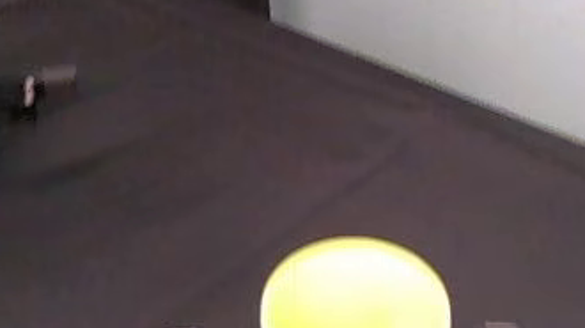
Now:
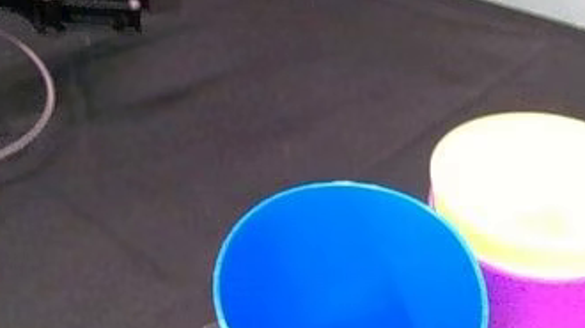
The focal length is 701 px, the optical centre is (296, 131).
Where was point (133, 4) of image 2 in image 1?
[28, 97]
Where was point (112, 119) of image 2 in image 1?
[17, 193]
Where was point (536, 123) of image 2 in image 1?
[363, 251]
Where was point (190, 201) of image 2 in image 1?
[84, 283]
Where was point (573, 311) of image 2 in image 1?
out of view
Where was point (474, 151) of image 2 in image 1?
[303, 283]
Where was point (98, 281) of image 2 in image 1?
out of view
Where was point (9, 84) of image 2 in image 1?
out of view
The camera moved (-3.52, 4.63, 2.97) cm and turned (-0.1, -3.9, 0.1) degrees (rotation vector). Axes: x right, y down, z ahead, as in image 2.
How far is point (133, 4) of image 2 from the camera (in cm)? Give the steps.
Same point in image 1: (28, 97)
Lens distortion: small
With the camera's turn undone = (28, 97) rotated by (0.1, 3.9, -0.1) degrees = (81, 97)
Disparity in y = 97 − 4 = 93 px
Pixels from centre = 97 − 131 = -34 px
Depth = (focal length × move down − pixels from centre × move ahead) / disparity = (701 × 4.63 − (-34) × 2.97) / 93 = (3245.63 − (-100.98)) / 93 = 3346.61 / 93 = 36.0 cm
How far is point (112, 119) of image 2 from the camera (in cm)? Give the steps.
Same point in image 1: (17, 193)
Lens distortion: small
With the camera's turn undone = (17, 193) rotated by (0.1, 3.9, -0.1) degrees = (71, 191)
Disparity in y = 191 − 119 = 72 px
Pixels from centre = 191 − 131 = 60 px
Depth = (focal length × move down − pixels from centre × move ahead) / disparity = (701 × 4.63 − 60 × 2.97) / 72 = (3245.63 − 178.2) / 72 = 3067.43 / 72 = 42.6 cm
